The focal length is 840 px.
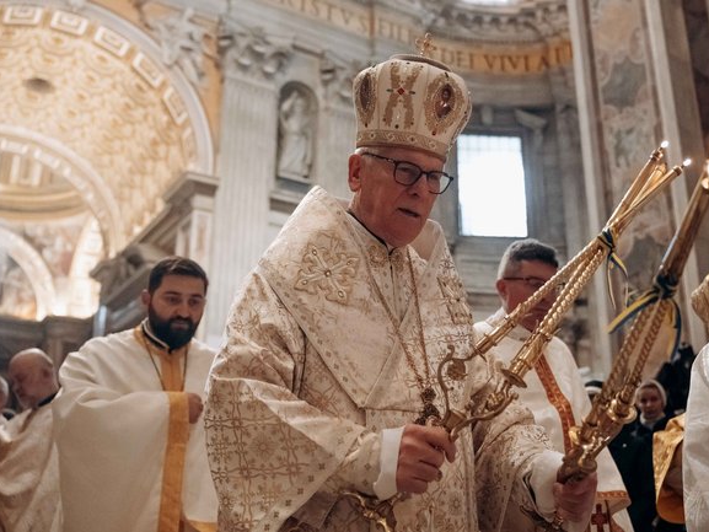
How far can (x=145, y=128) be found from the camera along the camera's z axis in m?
12.9

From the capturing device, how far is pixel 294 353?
6.87 ft

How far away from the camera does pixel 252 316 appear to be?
6.91 feet

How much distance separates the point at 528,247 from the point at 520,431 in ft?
5.04

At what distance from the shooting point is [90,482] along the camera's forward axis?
3645mm

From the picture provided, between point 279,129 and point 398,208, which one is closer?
point 398,208

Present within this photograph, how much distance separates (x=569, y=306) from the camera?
1.78 meters

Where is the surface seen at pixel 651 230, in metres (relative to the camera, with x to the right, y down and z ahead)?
(2.57, -0.31, 7.13)

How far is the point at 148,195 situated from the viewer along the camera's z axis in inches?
526

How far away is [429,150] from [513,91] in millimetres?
12556

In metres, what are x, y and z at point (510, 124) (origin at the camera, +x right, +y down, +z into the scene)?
(2.67, -2.42, 14.22)

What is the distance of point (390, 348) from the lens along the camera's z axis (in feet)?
7.32

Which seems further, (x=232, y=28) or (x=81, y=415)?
(x=232, y=28)

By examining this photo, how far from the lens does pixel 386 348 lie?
7.31 feet

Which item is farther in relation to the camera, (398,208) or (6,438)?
(6,438)

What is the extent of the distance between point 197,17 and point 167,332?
8.70m

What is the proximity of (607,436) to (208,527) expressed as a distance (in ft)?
7.96

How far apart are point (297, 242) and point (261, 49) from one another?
33.1ft

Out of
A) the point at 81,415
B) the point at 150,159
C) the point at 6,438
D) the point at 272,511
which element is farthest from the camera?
the point at 150,159

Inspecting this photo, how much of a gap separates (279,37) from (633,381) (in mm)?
11187

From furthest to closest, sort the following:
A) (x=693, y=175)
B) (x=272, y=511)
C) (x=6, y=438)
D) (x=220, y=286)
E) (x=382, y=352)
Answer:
(x=220, y=286), (x=693, y=175), (x=6, y=438), (x=382, y=352), (x=272, y=511)

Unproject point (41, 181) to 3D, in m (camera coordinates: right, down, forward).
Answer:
(-7.00, -1.90, 18.99)

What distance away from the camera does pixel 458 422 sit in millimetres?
1778
